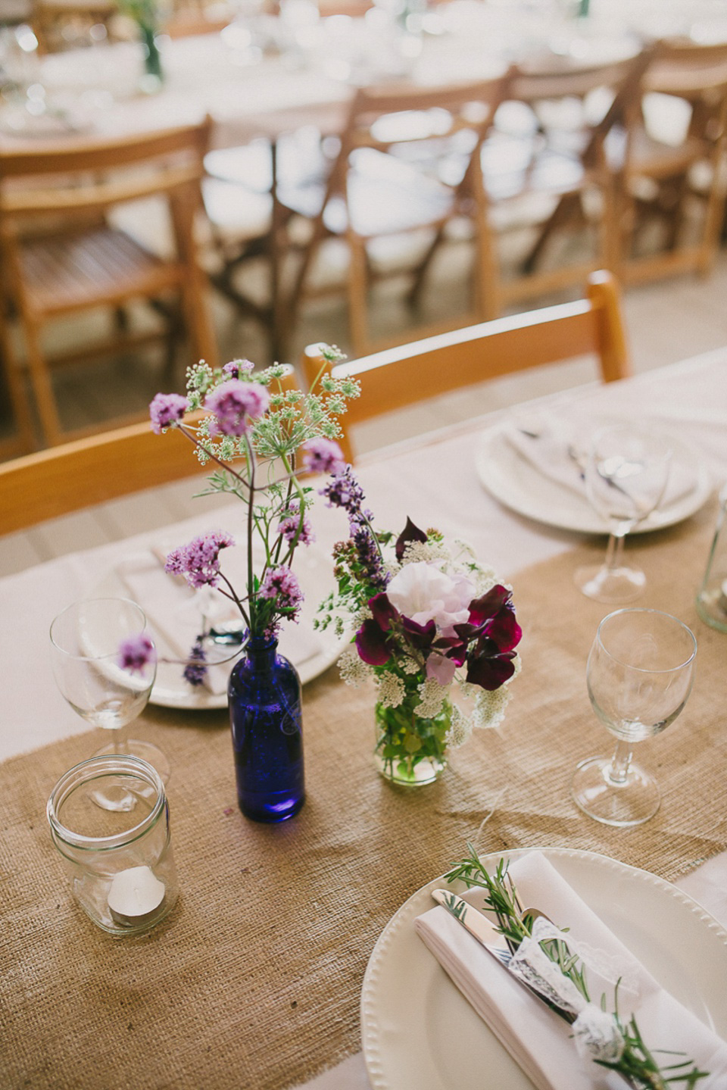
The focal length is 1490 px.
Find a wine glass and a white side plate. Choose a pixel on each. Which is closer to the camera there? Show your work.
Wine glass: at (632, 707), depth ≈ 109.4 cm
White side plate: at (201, 695), depth ≈ 121.8 cm
Compare the depths: 109.4 < 121.8
Closer: wine glass
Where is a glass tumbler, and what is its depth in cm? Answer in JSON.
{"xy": [116, 843], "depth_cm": 99.3}
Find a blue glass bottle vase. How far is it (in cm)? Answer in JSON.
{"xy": [267, 734], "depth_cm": 108.5}
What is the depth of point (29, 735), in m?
1.208
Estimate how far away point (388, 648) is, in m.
1.037
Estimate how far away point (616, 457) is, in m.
1.380
